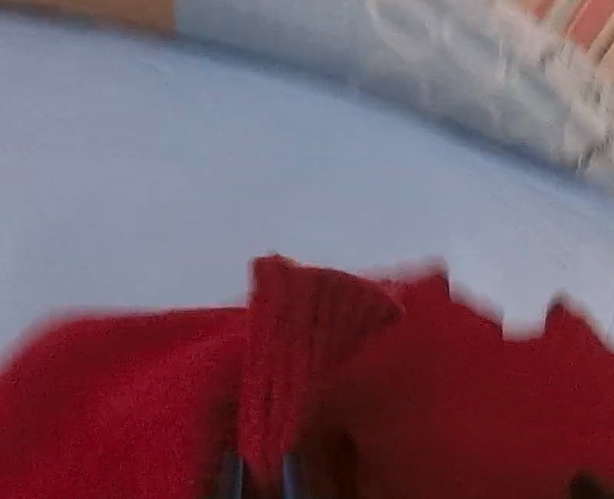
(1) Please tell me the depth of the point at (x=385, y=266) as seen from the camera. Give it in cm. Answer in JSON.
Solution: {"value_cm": 31.2}
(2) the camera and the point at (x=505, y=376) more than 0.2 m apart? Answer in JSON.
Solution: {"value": true}
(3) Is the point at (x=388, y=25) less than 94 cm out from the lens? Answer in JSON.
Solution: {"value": true}
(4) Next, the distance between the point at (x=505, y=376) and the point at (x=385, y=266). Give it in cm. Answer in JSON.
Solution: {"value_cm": 10.5}
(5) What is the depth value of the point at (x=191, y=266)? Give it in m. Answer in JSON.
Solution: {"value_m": 0.249}
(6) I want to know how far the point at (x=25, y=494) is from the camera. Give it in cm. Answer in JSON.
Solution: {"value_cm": 13.0}
